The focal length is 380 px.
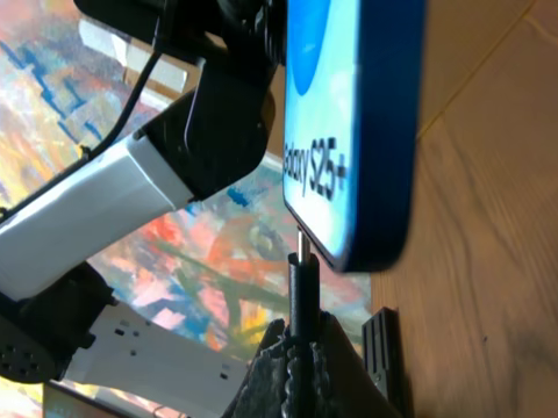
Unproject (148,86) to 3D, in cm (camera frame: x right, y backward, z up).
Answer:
(-28.2, -82.3, 26.6)

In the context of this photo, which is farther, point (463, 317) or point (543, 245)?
point (463, 317)

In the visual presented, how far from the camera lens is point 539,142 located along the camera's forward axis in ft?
1.463

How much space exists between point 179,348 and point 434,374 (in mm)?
293

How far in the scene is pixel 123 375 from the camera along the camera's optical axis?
1.073ft

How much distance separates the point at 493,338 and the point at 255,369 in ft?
1.307

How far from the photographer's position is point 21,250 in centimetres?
26.2

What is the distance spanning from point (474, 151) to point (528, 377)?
1.152 feet

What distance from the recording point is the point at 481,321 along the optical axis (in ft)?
1.333

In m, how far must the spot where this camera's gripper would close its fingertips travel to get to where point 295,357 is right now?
0.020

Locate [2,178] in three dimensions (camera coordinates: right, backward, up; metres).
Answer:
(-0.754, -1.050, 0.084)

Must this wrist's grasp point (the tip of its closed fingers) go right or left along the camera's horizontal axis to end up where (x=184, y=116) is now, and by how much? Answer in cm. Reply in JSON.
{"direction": "left", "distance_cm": 5.7}

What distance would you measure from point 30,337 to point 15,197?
0.988m

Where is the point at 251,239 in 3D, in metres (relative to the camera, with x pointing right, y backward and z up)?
(-0.075, -1.064, -0.086)

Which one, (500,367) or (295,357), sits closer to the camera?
(295,357)

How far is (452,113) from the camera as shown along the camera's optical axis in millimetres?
693

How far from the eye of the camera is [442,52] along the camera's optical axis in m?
0.684

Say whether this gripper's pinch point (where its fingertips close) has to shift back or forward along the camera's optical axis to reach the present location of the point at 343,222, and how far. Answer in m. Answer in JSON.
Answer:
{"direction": "back", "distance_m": 0.050}

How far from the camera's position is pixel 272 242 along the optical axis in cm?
105.2

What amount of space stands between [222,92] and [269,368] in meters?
0.165

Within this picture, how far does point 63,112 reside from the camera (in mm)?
907

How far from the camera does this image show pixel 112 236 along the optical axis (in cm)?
25.6

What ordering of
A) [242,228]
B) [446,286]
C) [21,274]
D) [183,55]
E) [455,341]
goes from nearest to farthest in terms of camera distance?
[183,55], [21,274], [455,341], [446,286], [242,228]

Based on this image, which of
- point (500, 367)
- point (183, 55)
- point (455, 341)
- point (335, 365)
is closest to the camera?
point (335, 365)

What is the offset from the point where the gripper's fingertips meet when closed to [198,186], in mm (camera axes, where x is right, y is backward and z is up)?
(-52, -135, 48)

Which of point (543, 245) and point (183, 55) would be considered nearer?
point (183, 55)

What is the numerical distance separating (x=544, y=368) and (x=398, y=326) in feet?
0.786
